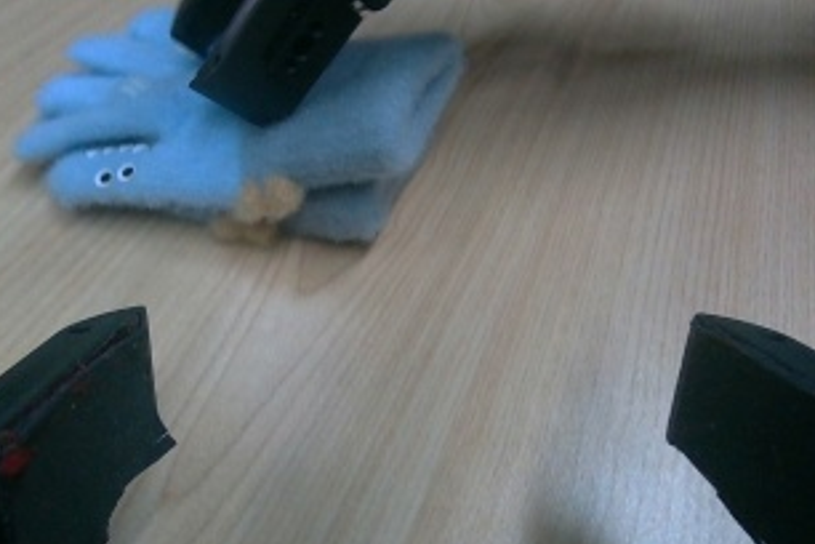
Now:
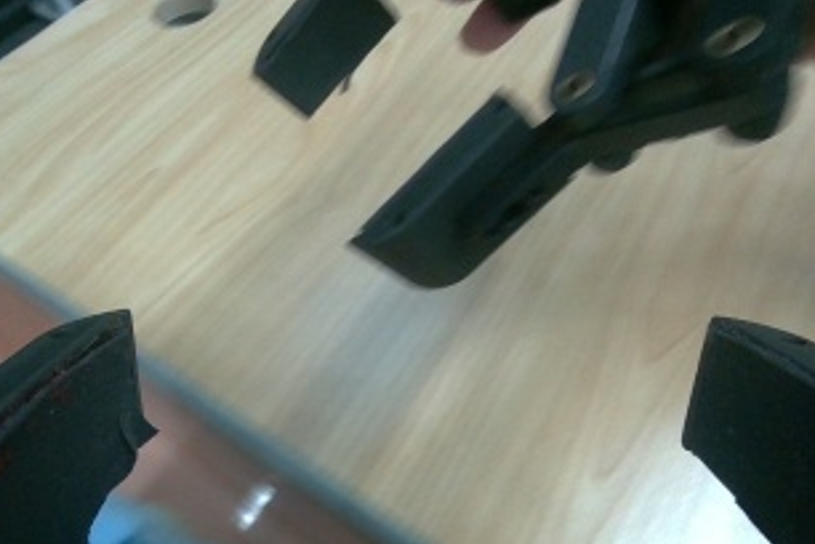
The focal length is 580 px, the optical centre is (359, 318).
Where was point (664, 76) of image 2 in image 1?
moved
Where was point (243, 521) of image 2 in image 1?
out of view
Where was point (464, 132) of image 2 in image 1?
moved
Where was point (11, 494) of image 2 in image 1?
on the gripper
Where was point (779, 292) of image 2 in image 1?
[512, 186]
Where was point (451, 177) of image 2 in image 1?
moved
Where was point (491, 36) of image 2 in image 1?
moved
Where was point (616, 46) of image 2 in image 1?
moved
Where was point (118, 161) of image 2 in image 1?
out of view
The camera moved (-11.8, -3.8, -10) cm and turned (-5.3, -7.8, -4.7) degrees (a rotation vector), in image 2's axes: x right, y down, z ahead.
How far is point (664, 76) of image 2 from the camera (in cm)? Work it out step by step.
Match in image 1: it moved, so can't triangulate
Estimated depth: about 9.2 cm
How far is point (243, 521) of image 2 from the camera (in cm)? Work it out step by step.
Match in image 1: out of view, so can't triangulate
Estimated depth: about 22.4 cm
